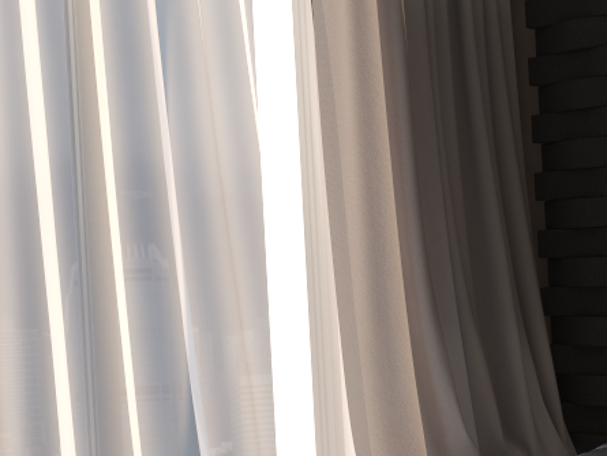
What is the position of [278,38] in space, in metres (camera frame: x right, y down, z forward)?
(-0.06, -0.52, 3.37)

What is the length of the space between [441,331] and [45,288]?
4.29 feet

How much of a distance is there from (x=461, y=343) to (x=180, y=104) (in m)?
1.21

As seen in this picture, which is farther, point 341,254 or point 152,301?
point 341,254

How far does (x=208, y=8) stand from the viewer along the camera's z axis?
3.23 metres

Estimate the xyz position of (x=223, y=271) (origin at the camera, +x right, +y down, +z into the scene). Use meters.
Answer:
(-0.20, 0.11, 3.16)

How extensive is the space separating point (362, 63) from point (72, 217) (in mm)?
1104

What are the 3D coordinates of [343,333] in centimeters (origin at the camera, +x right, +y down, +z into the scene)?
(12, 31, 350)

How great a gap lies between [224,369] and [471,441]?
855 mm

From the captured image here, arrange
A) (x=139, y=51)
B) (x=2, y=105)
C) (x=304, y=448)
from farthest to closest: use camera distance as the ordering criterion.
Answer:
(x=304, y=448) → (x=139, y=51) → (x=2, y=105)

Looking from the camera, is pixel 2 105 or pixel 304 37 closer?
pixel 2 105

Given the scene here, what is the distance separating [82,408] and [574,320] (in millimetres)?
1785

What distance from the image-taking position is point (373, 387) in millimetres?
3568

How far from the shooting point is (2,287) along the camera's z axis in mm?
2718

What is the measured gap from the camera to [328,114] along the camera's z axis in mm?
3494

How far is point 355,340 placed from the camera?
11.6ft

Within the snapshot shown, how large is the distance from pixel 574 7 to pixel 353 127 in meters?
0.96

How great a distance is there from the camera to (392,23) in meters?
3.63

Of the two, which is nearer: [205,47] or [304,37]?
[205,47]

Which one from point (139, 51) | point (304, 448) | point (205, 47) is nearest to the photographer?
point (139, 51)

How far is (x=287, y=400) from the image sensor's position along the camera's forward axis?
131 inches

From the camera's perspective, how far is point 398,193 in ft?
11.9

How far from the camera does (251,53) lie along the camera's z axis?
337 centimetres
